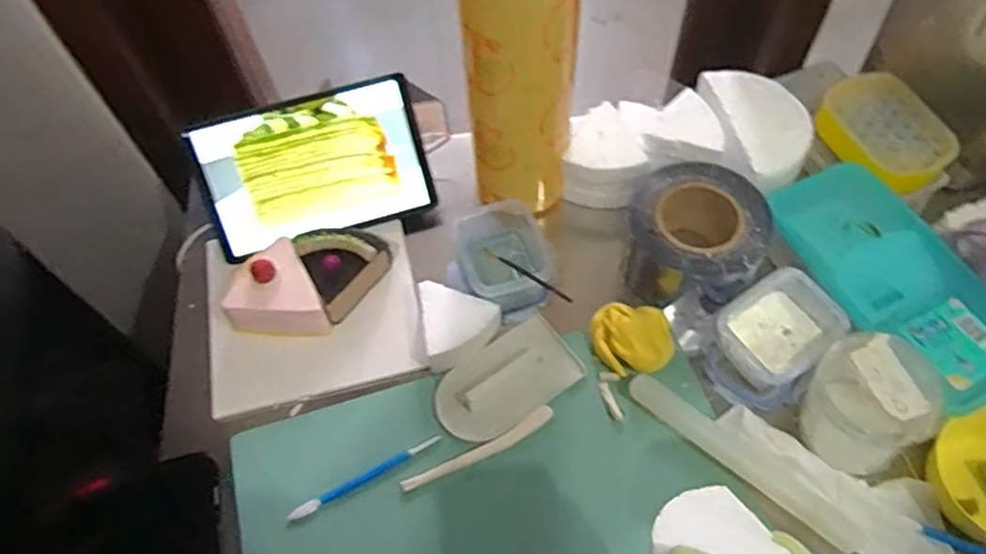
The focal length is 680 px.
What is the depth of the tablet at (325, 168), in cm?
74.3
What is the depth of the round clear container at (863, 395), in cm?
58.4
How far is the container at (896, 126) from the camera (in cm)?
74.6
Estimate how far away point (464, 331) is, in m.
0.667
